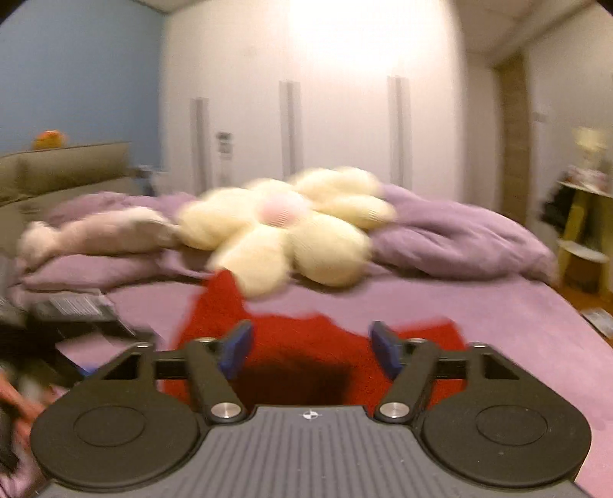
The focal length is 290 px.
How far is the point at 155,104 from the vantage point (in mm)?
1964

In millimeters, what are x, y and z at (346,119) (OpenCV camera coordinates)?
(228, -984, 1834)

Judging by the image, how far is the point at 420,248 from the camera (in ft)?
1.850

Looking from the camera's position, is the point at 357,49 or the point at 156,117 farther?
the point at 156,117

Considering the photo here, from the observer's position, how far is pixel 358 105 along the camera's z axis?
5.835 feet

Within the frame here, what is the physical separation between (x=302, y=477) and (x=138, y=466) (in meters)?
0.030

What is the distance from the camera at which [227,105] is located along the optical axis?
195.0 cm

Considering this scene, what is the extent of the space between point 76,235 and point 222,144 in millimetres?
1671

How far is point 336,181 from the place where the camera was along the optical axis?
0.734 metres

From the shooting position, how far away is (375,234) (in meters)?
0.613

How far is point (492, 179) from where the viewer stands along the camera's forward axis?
260.5cm

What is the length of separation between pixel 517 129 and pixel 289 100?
228.4 centimetres

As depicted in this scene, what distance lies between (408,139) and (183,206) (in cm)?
165.8

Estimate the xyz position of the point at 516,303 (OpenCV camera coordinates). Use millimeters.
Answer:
(375, 83, 425)

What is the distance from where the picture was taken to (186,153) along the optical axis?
7.061ft

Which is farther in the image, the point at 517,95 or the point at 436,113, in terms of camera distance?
the point at 517,95

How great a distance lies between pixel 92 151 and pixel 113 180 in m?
0.254

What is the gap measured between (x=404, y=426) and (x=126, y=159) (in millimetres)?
2007

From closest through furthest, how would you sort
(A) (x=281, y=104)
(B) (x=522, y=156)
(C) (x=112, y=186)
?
(C) (x=112, y=186)
(A) (x=281, y=104)
(B) (x=522, y=156)

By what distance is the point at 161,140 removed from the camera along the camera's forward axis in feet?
6.988

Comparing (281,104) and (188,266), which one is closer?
(188,266)

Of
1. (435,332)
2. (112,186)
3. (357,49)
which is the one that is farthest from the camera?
(357,49)

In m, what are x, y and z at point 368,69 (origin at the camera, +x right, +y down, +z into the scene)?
(0.385, -1.329, 1.650)
